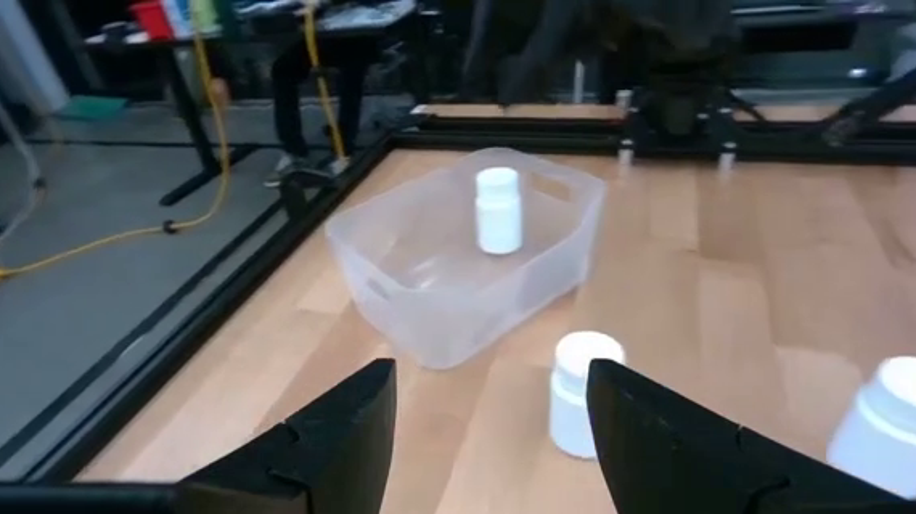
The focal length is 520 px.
object length the sixth ... 8 cm
grip width for the sixth ... 4 cm
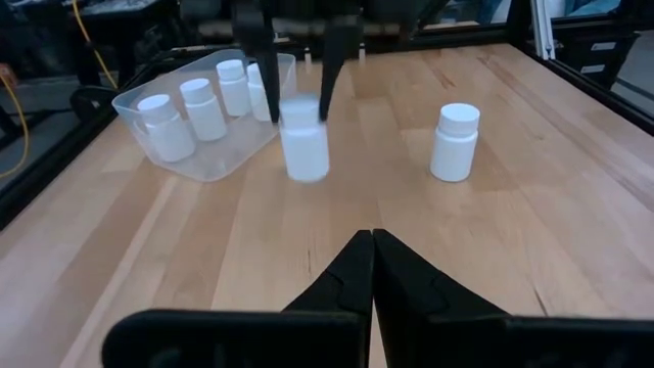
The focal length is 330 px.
object length the white pill bottle ... 8 cm
grip width for the white pill bottle ... 4 cm
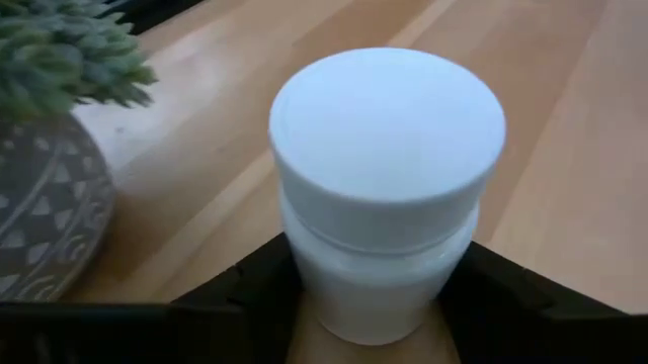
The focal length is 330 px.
grip width for the round white cap ... 3 cm
